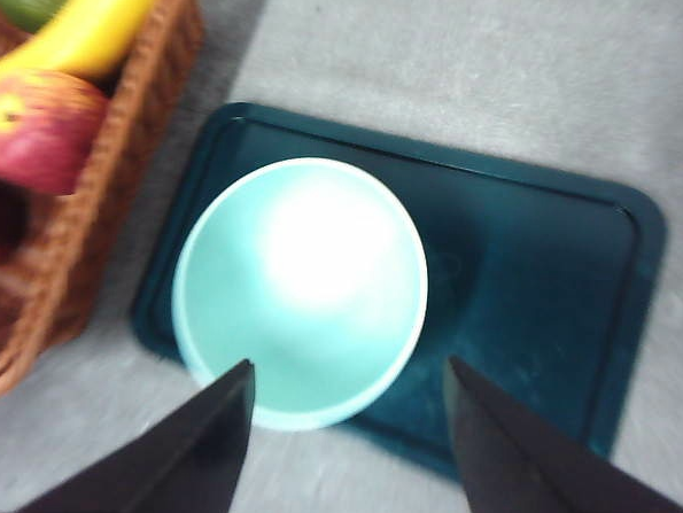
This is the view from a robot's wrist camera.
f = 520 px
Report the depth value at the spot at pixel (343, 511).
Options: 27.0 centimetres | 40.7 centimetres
27.0 centimetres
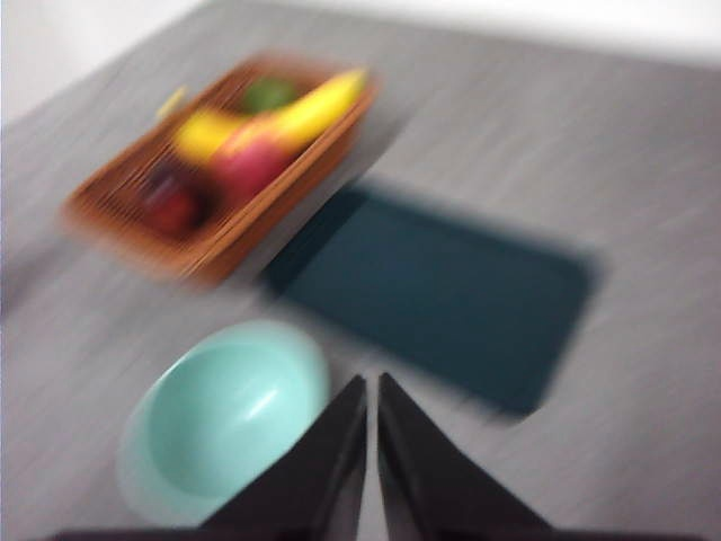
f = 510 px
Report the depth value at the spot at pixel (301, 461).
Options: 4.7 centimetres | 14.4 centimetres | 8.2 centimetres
8.2 centimetres
